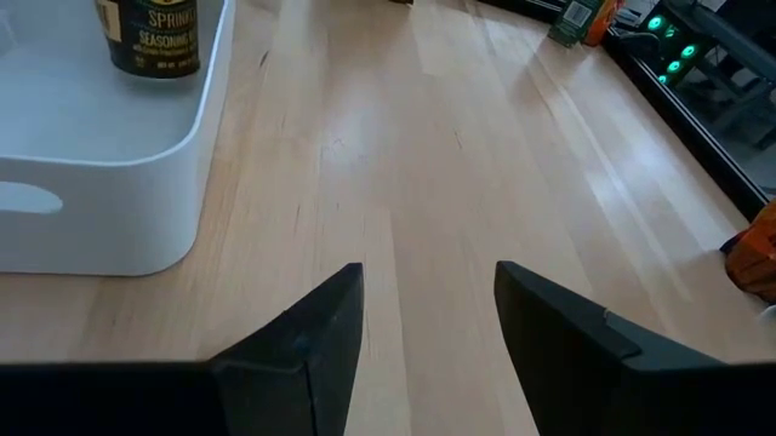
Would pulling the jar to the left bring it closer to the centre of the photo?
No.
Splitting the photo down the middle, which half would be safe to throw away if the jar is needed, right or left?
Right.
